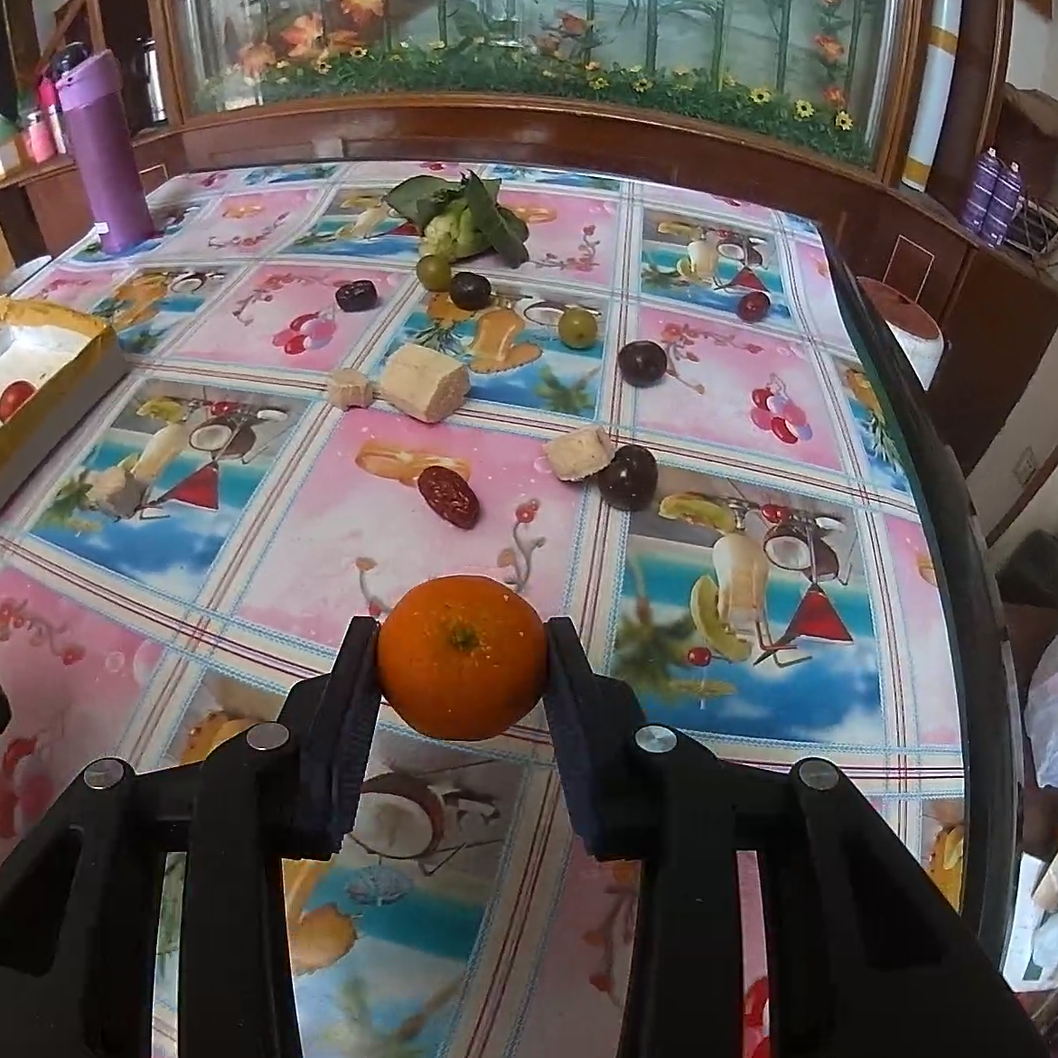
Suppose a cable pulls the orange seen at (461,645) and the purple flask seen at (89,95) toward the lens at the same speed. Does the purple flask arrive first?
No.
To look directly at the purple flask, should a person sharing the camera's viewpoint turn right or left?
Left.
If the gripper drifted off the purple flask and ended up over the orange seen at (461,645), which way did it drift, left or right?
Right.
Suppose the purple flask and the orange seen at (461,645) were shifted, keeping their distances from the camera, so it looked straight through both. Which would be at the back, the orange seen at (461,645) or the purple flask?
The purple flask.
